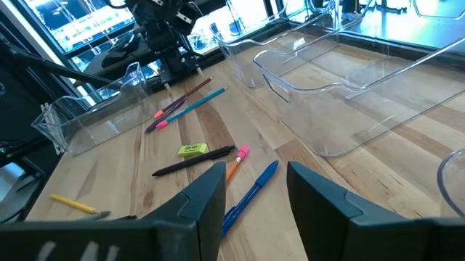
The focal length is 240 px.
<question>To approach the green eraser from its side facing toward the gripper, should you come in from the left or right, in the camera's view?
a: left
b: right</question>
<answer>b</answer>
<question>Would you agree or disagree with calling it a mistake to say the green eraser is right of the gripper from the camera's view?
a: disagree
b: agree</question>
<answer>b</answer>
